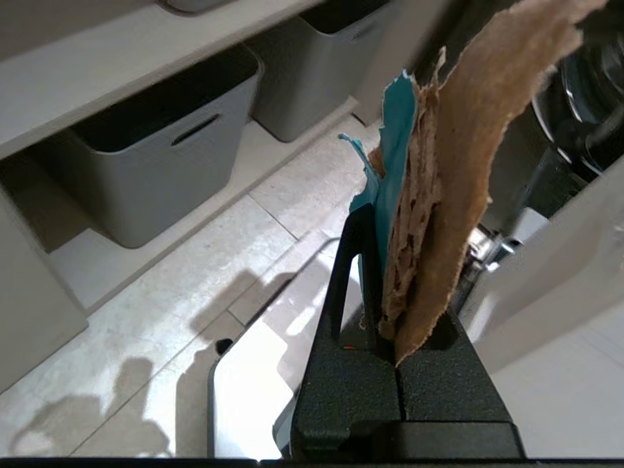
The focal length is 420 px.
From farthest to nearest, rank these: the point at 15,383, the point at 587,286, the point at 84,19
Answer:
the point at 15,383 > the point at 84,19 > the point at 587,286

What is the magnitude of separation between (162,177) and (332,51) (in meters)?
0.357

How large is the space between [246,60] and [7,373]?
0.542 metres

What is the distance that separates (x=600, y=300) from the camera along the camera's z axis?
6.25 inches

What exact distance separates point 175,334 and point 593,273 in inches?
26.60

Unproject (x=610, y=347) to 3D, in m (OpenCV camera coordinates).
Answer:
(0.117, 0.045, 0.159)

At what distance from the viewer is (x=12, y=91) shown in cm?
35.9

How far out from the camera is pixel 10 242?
15.96 inches

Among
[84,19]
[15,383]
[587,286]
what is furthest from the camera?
[15,383]

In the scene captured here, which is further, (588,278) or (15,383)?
(15,383)

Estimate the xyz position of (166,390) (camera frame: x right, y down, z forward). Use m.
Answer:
(-0.233, 0.251, 0.692)

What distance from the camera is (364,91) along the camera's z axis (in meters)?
0.991

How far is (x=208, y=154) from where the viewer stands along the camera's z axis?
26.27 inches

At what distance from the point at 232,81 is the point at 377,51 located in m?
0.386

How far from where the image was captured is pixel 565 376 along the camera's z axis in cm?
18.2

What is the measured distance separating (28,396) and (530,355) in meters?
0.709

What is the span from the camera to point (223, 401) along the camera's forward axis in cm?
47.5

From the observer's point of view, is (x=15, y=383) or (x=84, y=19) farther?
(x=15, y=383)

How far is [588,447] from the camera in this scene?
197mm

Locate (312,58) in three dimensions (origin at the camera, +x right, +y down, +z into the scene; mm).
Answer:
(1, -293, 713)

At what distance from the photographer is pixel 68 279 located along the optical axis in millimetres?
694

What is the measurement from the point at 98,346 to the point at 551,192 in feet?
2.257

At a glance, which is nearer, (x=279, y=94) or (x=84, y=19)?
(x=84, y=19)
